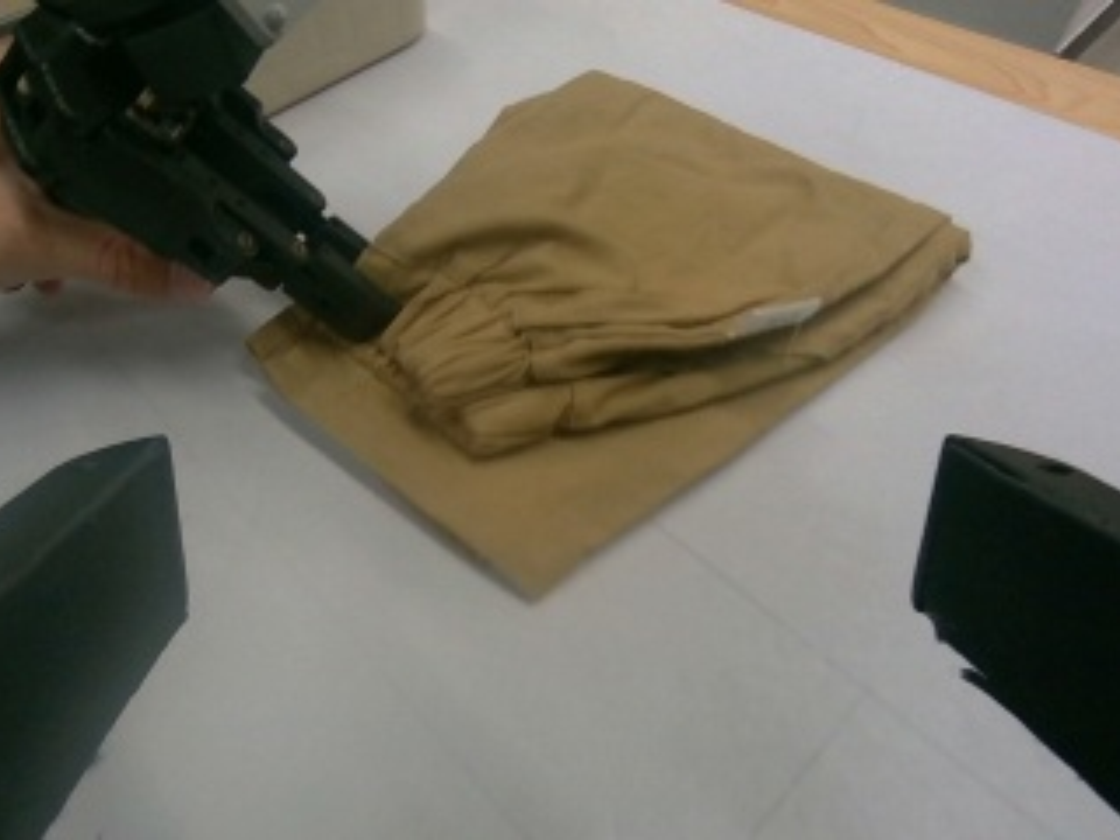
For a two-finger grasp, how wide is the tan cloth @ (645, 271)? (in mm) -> 149 mm
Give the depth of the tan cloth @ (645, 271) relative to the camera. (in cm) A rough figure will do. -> 28 cm
